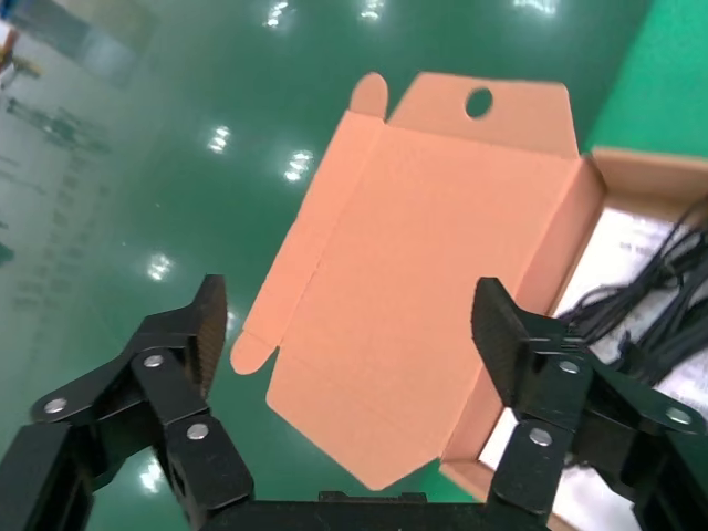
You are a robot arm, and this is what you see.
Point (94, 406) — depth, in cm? Depth: 9.7 cm.
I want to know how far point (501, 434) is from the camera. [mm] 340 mm from the camera.
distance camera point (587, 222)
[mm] It's about 352 mm away.
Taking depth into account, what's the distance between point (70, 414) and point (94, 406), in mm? About 5 mm apart.
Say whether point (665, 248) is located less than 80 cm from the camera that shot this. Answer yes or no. yes
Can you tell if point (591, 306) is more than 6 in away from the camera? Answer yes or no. yes
